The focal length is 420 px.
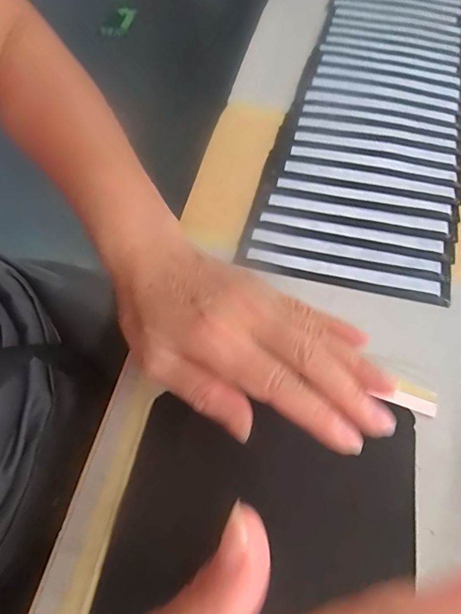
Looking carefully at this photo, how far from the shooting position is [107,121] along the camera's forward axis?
301mm

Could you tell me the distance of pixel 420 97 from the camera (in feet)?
1.420

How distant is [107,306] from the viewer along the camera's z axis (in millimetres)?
452

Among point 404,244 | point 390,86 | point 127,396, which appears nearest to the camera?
point 127,396

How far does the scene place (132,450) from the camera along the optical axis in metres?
0.274

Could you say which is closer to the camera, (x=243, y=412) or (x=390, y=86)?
(x=243, y=412)

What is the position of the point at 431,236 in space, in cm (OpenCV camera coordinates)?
(16.8, -5.9, 34.3)

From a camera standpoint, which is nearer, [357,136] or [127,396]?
[127,396]

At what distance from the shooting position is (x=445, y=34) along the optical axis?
0.482 meters

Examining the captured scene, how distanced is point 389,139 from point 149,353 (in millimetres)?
321

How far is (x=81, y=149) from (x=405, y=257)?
25.1cm

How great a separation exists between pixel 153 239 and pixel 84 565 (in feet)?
0.619

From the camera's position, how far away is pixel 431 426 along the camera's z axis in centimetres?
27.1

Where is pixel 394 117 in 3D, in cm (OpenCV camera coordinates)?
(16.6, -19.1, 41.7)

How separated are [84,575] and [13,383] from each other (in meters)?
0.144

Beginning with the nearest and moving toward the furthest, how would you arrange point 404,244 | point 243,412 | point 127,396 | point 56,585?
point 243,412 < point 56,585 < point 127,396 < point 404,244

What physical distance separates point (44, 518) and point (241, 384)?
0.717 ft

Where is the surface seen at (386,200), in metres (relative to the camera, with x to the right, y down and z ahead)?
(0.138, -0.094, 0.365)

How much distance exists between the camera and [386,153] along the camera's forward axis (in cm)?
39.0

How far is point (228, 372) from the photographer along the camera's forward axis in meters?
0.208

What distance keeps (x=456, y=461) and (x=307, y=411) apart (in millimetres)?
134

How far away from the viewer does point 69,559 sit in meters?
0.242

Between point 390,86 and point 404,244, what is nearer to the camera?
point 404,244
